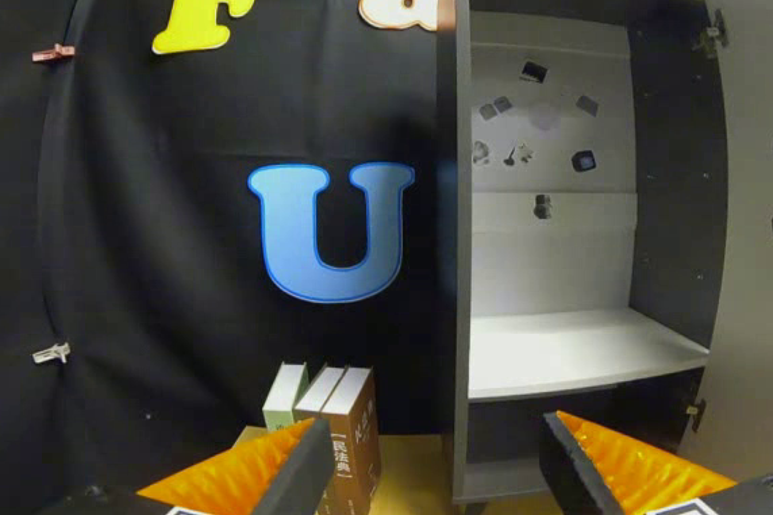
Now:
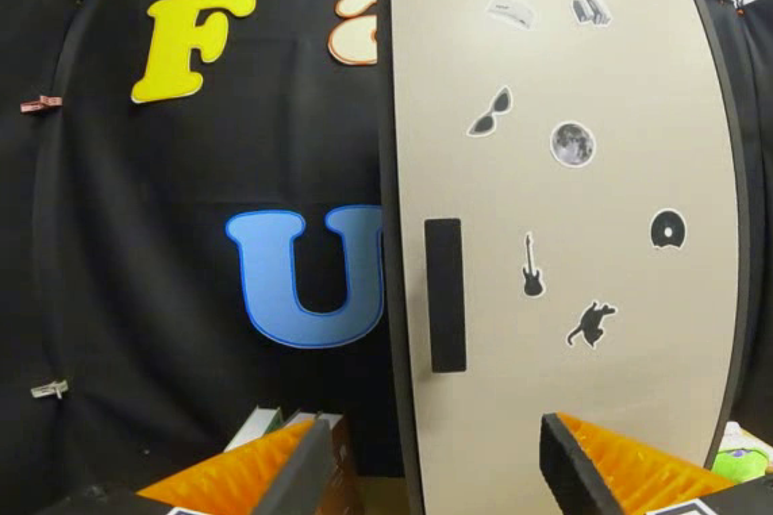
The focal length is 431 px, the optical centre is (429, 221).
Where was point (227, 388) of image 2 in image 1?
[241, 345]
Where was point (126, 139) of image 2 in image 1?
[143, 90]
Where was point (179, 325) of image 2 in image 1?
[193, 280]
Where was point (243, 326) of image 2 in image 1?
[261, 281]
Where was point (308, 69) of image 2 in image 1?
[338, 30]
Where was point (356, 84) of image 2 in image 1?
[385, 47]
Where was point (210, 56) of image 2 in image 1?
[238, 10]
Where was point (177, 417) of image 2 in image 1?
[185, 377]
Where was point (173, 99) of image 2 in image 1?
[197, 51]
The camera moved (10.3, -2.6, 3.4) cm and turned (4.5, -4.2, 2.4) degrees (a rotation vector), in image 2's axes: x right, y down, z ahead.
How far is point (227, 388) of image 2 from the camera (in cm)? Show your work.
In image 1: (241, 345)
Lens distortion: too large to triangulate
Depth by eye ≈ 77.3 cm
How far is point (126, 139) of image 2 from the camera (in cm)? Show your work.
In image 1: (143, 90)
Lens distortion: too large to triangulate
Depth by eye ≈ 74.6 cm
